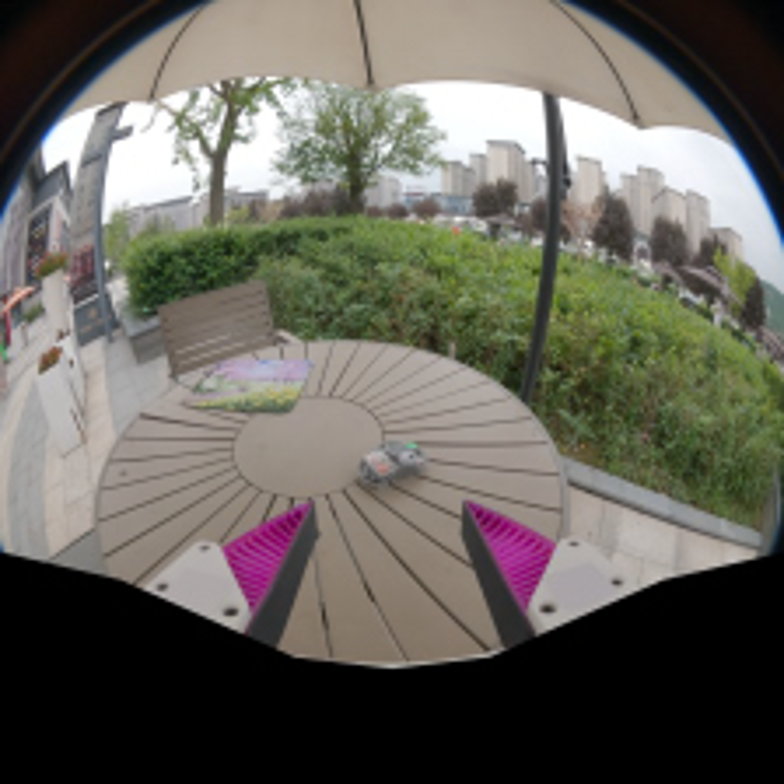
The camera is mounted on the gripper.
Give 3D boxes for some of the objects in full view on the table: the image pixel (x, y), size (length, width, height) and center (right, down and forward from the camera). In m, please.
- gray toy car: [393, 460], [0.093, 0.066, 0.029], [0.003, 0.104, 0.430] m

